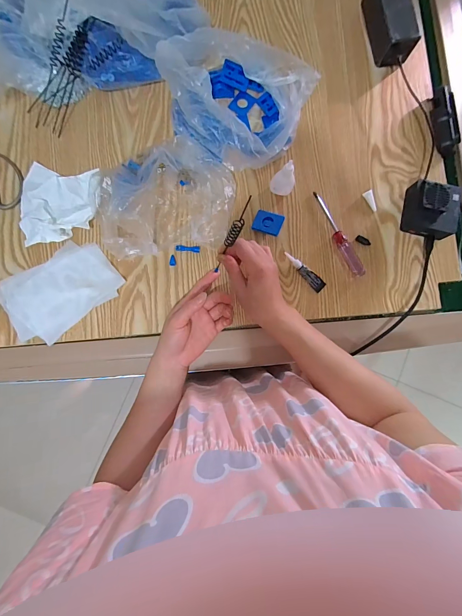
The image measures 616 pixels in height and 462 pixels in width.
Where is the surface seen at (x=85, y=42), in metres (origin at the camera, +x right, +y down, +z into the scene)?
(-0.215, -0.394, 0.448)

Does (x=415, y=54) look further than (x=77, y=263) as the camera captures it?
Yes

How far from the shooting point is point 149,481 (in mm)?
277

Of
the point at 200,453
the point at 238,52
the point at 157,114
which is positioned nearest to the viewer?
the point at 200,453

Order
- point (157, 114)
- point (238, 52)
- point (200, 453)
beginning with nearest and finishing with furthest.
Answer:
point (200, 453), point (238, 52), point (157, 114)

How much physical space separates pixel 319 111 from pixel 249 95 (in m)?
0.121

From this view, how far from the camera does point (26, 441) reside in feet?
4.593

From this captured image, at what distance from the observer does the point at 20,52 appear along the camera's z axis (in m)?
0.443

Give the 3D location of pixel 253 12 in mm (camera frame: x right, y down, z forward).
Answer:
(39, -507, 519)

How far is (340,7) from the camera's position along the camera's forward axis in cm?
52.5

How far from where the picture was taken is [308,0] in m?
0.524

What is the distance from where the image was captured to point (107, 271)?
0.455 m

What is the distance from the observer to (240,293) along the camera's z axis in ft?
1.315

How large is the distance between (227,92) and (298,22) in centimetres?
18.5

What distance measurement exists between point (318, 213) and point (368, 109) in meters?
0.205

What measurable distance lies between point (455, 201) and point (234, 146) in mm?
346

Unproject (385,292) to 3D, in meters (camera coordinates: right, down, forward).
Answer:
(0.245, -0.025, 0.481)

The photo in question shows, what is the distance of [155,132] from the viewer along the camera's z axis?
0.489 meters

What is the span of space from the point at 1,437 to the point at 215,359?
1426 millimetres

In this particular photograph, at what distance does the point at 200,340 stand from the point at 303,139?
36.9 centimetres

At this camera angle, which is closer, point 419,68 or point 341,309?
point 341,309

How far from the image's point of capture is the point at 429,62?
1.739 ft

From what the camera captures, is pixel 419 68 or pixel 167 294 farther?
pixel 419 68
